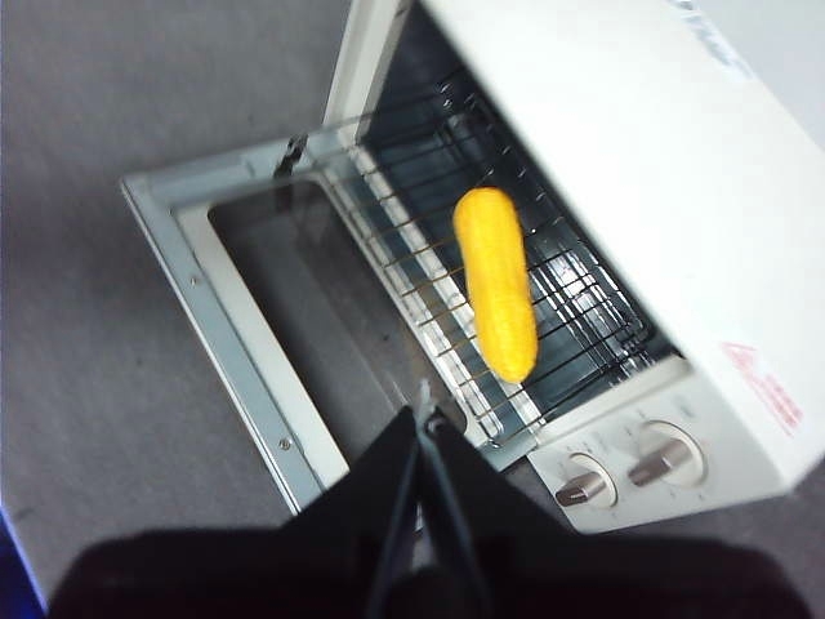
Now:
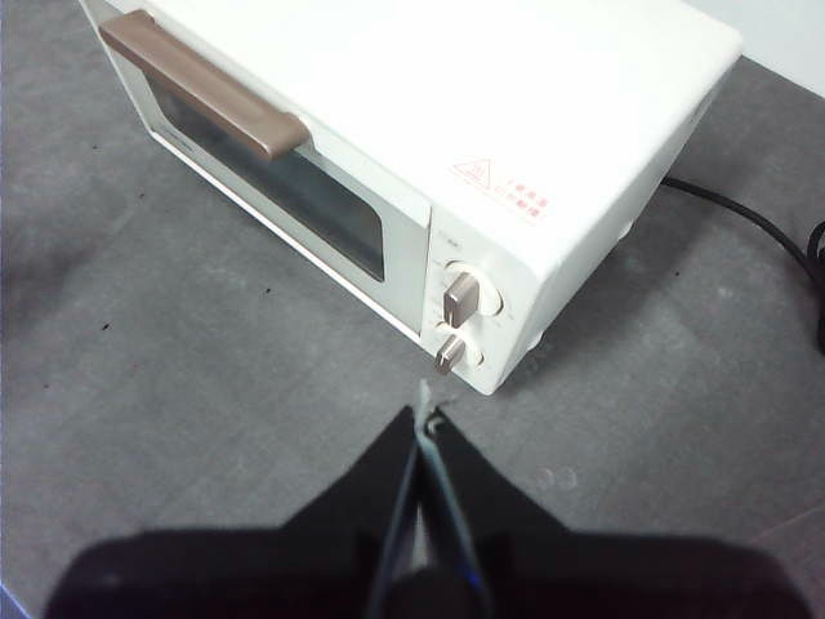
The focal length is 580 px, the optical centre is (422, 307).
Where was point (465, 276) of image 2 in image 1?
[680, 444]
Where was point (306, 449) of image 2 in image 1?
hidden
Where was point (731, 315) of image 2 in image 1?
[791, 521]
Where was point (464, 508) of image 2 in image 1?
on the gripper
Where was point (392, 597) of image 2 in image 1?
on the gripper
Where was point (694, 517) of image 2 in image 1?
out of view
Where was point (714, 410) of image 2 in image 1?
hidden
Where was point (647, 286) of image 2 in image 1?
hidden
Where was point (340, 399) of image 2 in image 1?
hidden
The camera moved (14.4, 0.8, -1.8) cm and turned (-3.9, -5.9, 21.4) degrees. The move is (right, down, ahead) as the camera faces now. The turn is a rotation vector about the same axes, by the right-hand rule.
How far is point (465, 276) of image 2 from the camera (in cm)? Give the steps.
Same point in image 1: (680, 444)
Lens distortion: small
With the camera's turn undone = (680, 444) rotated by (3.9, 5.9, -21.4) degrees = (779, 291)
Disparity in x = 779 - 465 = 314 px
Pixels from centre = 779 - 422 = 357 px
Depth = (focal length * move right - pixels from centre * move ahead) / disparity = (580 * 14.4 - 357 * (-1.8)) / 314 = (8352 - (-642.6)) / 314 = 8994.6 / 314 = 28.6 cm
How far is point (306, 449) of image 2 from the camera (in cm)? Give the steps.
Same point in image 1: hidden, so can't triangulate
Depth ~ 41.0 cm
